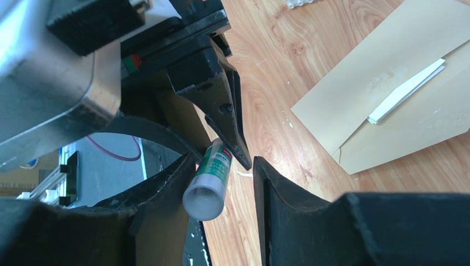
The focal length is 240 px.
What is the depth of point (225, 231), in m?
0.381
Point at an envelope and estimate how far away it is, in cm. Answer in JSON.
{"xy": [422, 35], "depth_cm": 28.3}
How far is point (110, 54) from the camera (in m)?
0.059
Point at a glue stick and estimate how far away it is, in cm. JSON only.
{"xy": [204, 193], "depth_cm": 11.2}
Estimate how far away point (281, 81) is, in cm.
38.6
